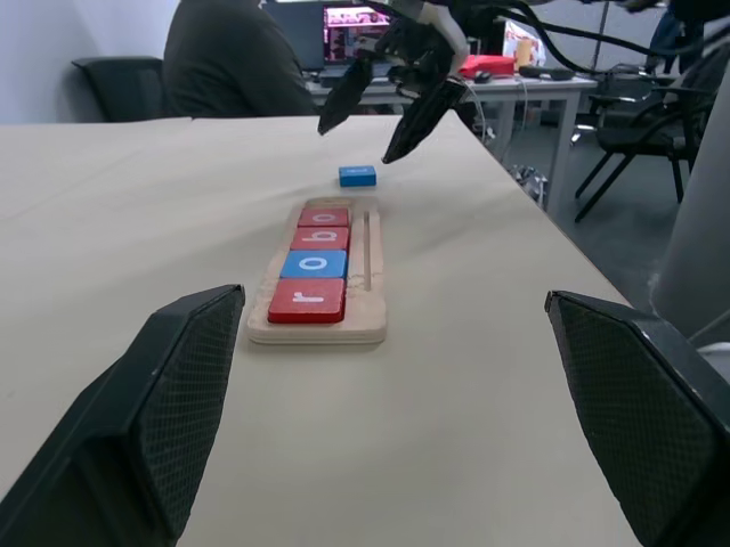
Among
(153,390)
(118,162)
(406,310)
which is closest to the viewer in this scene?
(153,390)

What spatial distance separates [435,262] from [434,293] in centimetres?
3.3

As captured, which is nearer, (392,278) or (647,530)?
(647,530)

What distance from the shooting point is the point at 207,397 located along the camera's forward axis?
0.078 metres

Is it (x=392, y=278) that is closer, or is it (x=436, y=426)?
(x=436, y=426)

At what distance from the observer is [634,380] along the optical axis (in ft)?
0.230

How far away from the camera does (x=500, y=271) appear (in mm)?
244

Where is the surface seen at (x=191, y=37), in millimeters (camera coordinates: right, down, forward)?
(-343, -476, 874)

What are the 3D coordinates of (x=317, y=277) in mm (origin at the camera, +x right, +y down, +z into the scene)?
(-23, 0, 218)

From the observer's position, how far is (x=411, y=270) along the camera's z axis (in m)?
0.247

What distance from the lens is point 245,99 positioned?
2.955 ft

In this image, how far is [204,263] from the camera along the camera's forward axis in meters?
0.257

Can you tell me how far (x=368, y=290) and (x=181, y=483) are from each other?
15.2 cm

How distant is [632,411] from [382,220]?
24.6cm

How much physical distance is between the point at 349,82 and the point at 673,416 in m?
0.354

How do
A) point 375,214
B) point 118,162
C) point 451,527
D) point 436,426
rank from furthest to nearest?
1. point 118,162
2. point 375,214
3. point 436,426
4. point 451,527

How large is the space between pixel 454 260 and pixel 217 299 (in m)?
0.188

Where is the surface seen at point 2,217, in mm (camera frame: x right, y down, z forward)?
(-273, -46, 334)

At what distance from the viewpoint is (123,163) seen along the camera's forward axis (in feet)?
1.509

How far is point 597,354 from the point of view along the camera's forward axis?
0.268 ft

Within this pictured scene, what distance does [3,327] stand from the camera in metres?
0.205

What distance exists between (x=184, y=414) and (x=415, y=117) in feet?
0.957

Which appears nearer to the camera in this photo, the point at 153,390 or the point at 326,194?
the point at 153,390
